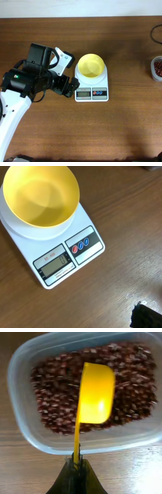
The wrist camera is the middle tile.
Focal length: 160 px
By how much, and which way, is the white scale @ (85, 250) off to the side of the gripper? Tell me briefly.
5.0 centimeters right to line up with the white scale @ (85, 250).
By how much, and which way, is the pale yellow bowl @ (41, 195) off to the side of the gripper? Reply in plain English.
3.5 centimeters left to line up with the pale yellow bowl @ (41, 195).
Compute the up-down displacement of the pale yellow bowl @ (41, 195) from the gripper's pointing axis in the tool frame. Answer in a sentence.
It's 4.1 centimeters up.
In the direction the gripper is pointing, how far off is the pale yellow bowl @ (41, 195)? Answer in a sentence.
The pale yellow bowl @ (41, 195) is 23.9 centimeters ahead.
